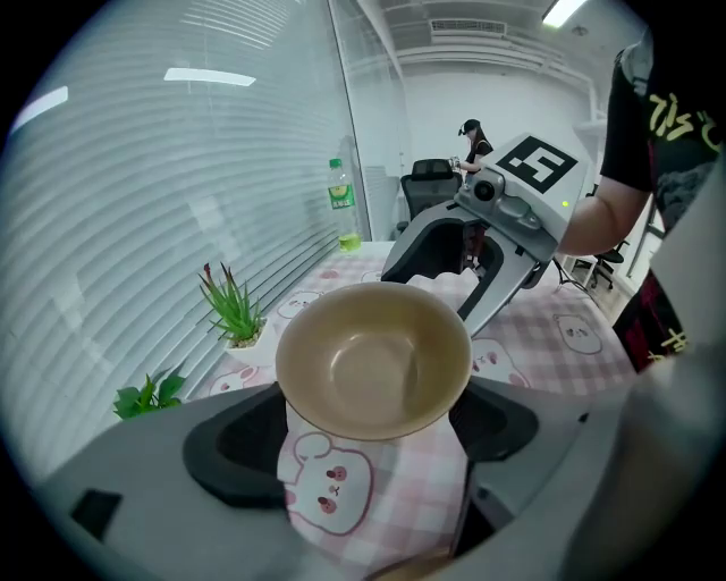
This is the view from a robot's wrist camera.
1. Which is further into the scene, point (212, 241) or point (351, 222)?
Point (351, 222).
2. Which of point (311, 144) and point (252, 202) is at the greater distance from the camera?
Point (311, 144).
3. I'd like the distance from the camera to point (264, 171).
271 millimetres.
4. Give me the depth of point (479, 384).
60 millimetres.
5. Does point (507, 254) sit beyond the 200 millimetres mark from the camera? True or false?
False.
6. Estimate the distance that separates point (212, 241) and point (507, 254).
373 millimetres.
